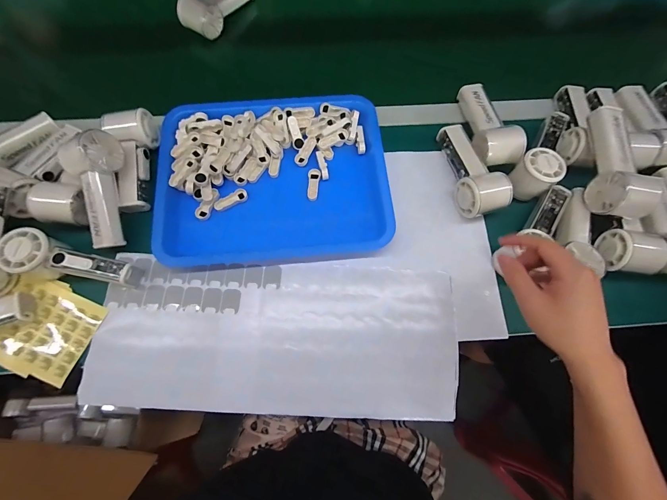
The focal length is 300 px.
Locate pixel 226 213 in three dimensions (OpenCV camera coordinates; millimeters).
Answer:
(-163, -55, 452)

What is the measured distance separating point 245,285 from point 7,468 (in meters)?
0.35

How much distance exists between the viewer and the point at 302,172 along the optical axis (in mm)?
470

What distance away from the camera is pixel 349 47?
2.154 ft

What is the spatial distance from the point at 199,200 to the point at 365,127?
11.09 inches

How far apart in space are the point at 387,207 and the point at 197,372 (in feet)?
1.10

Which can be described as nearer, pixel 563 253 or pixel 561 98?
pixel 563 253

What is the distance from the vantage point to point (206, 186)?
441mm

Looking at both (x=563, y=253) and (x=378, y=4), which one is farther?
(x=378, y=4)

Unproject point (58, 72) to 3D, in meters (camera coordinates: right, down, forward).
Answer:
(-1.017, -0.657, 1.105)

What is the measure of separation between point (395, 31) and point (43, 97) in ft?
4.21

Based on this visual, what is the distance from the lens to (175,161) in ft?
1.46

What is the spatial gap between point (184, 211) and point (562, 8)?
1235 millimetres

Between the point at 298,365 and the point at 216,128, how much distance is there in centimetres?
37.7

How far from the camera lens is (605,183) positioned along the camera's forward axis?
15.39 inches

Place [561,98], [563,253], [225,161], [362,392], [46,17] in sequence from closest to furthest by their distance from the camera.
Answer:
[563,253], [362,392], [225,161], [561,98], [46,17]

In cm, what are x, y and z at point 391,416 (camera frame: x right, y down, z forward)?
(7.3, 21.2, 37.9)

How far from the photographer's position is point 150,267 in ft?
1.40

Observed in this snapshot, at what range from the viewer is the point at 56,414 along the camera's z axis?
75.8cm

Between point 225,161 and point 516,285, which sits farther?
point 225,161

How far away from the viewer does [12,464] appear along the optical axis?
36.2 centimetres

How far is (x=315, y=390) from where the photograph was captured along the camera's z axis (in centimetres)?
37.9

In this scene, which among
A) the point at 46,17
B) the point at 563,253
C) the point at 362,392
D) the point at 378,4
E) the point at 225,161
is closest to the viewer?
the point at 563,253
